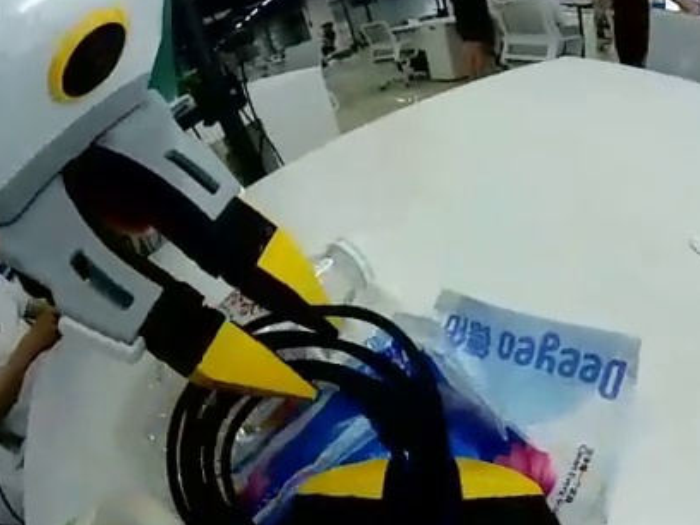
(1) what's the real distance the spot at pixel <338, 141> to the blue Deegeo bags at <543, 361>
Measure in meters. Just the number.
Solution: 0.433
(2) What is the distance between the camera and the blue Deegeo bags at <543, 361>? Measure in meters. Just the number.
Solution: 0.126
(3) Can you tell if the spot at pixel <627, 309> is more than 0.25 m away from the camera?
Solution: no
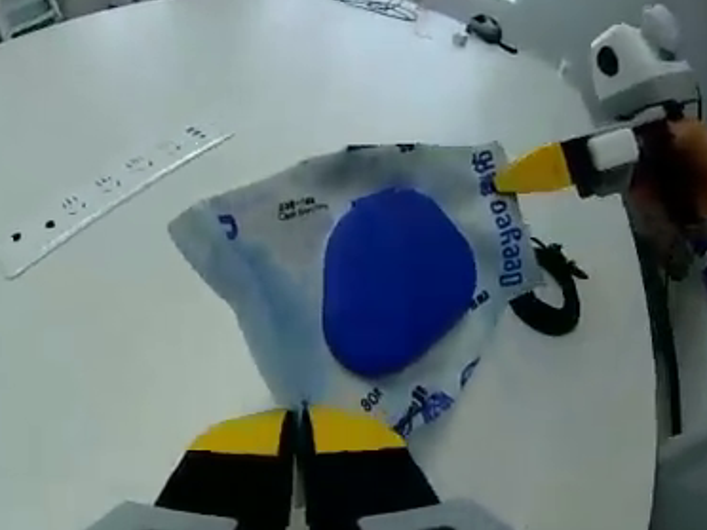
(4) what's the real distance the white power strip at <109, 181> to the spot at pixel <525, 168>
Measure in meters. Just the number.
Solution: 0.347
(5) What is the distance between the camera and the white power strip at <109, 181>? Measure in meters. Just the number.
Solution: 0.319
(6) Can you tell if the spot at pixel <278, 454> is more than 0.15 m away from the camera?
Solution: no
